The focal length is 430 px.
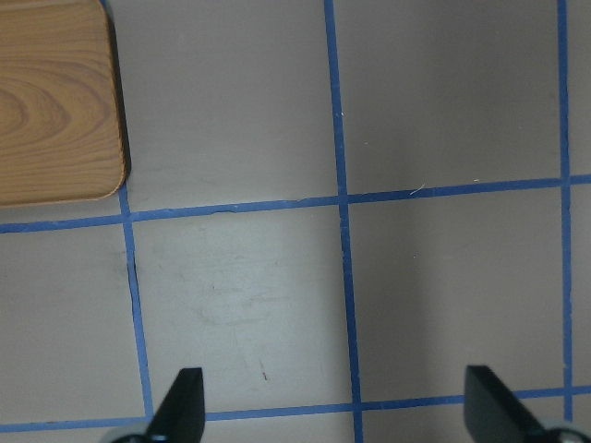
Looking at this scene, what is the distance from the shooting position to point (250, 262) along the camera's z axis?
478 millimetres

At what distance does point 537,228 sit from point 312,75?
29.7 cm

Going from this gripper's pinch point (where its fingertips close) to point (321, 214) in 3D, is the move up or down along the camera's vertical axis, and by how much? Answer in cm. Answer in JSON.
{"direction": "up", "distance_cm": 6.5}

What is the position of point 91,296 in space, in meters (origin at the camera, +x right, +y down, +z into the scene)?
(-0.236, 0.087, 0.486)

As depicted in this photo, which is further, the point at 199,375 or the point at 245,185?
the point at 245,185

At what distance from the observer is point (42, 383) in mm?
498

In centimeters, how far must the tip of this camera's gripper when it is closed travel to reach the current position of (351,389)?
36.0

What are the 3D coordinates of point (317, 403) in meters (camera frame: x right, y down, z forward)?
(0.020, 0.212, 0.494)

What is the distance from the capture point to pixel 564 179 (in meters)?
0.462

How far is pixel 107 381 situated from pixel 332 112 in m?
0.401

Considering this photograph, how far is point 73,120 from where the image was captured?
1.522 ft

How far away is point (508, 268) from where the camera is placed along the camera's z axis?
0.473 meters

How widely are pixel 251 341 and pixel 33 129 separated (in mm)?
336

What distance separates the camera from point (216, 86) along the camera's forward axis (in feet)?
1.510

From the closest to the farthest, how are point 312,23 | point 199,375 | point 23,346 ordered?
point 199,375, point 312,23, point 23,346

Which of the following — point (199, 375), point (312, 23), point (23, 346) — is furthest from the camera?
point (23, 346)

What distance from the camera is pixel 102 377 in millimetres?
495

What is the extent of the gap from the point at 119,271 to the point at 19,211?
0.425 ft

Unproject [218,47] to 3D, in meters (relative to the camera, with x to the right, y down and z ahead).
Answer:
(-0.087, -0.185, 0.456)

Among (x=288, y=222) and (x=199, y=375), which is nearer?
(x=199, y=375)

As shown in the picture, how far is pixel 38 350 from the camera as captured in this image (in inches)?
19.44

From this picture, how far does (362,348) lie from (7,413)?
426 millimetres

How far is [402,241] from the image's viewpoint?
473mm

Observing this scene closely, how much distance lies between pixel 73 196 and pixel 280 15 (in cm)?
29.9

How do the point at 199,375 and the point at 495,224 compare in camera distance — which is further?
the point at 495,224

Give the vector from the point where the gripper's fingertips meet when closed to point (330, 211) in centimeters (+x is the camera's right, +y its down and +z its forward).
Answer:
(2.2, -6.8, 31.0)

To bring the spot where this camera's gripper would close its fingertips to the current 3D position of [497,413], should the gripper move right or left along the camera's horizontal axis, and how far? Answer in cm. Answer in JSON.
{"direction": "right", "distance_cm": 4.5}
